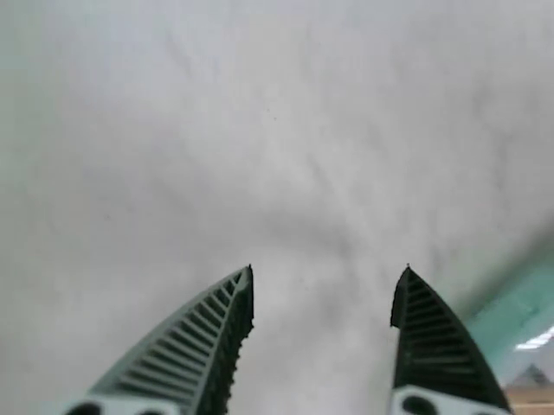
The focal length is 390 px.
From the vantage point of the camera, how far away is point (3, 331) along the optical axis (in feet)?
0.590

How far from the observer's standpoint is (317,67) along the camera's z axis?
0.580 feet

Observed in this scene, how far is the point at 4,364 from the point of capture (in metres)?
0.181

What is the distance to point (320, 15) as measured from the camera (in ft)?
0.575

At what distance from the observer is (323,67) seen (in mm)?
177

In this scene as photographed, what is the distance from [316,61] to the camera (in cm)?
17.7
